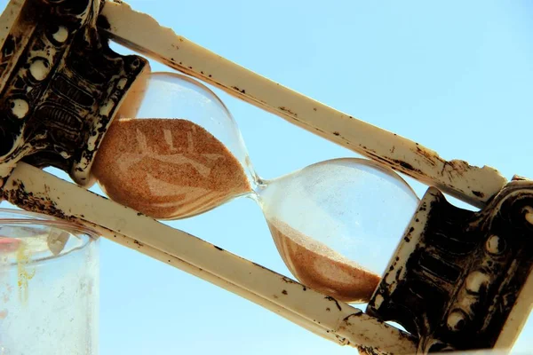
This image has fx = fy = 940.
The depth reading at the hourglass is 30 cm.
